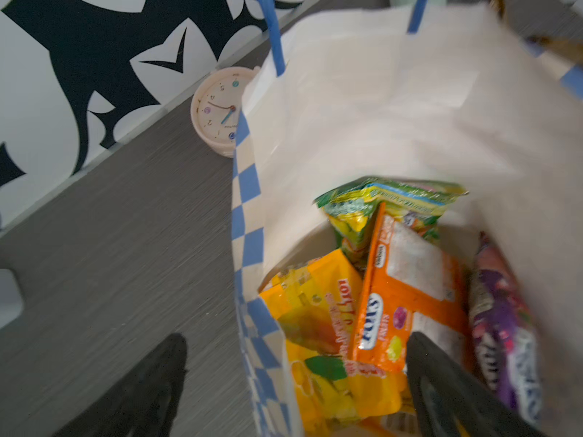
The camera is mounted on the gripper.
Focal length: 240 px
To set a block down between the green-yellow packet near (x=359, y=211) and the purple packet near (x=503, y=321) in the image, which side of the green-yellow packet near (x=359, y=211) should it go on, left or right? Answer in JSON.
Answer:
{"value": "right"}
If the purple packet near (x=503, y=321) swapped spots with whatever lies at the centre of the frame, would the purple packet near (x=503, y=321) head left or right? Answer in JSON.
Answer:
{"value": "left"}
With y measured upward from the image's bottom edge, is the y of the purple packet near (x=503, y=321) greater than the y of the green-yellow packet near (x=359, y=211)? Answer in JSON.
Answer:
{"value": "no"}
